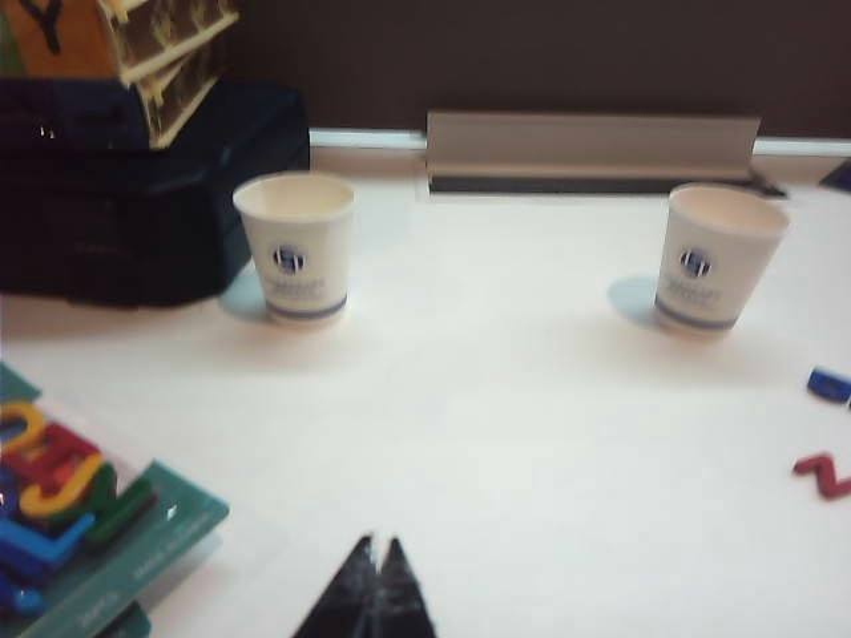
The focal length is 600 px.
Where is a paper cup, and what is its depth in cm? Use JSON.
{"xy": [725, 231], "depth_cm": 35.9}
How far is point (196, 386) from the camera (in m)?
0.35
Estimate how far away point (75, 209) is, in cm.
37.3
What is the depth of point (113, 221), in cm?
37.6
